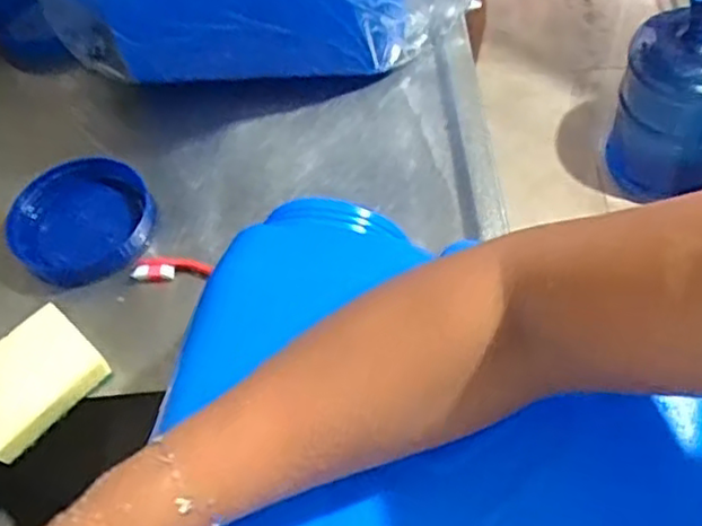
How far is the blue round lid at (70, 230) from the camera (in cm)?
68.7
